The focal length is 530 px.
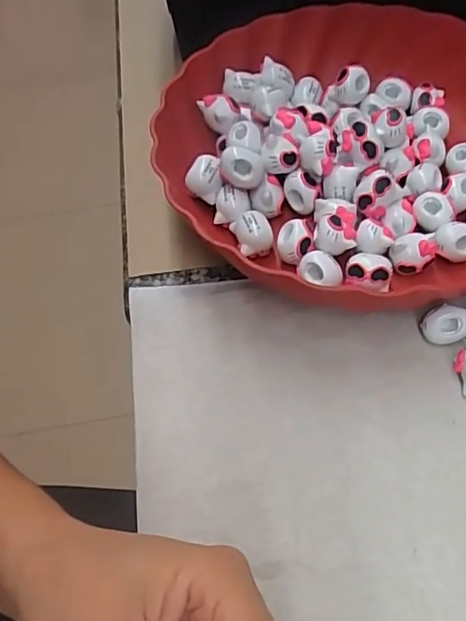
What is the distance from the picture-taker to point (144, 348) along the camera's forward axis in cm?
30.3

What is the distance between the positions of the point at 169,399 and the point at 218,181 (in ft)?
0.443

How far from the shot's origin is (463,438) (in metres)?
0.252

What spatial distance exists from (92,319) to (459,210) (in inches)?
68.52

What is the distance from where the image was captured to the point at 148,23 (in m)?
0.532

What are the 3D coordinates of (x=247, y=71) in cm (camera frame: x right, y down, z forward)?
(1.2, -15.5, 37.9)

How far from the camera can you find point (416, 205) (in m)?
0.316

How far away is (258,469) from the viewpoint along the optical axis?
0.836 ft

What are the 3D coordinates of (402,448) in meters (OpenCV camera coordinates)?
(0.085, 0.069, 0.252)

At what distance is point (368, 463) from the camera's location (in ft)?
0.820

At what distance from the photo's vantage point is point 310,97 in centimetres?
38.6

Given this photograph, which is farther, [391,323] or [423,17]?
[423,17]

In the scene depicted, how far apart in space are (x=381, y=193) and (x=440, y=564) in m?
0.200

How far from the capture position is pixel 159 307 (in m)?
0.317

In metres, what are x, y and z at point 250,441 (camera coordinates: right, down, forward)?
(0.009, 0.067, 0.264)

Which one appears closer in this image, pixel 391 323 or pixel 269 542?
pixel 269 542

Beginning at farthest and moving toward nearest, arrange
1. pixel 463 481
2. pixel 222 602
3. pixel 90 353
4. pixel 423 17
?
1. pixel 90 353
2. pixel 423 17
3. pixel 463 481
4. pixel 222 602

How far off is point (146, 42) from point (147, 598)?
52.7 centimetres

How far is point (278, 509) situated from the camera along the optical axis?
24.2 cm

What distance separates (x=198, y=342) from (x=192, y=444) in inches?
2.38

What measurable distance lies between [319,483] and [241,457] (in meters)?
0.041

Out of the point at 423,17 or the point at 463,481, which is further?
the point at 423,17

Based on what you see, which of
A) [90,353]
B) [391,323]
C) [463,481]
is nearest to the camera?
[463,481]
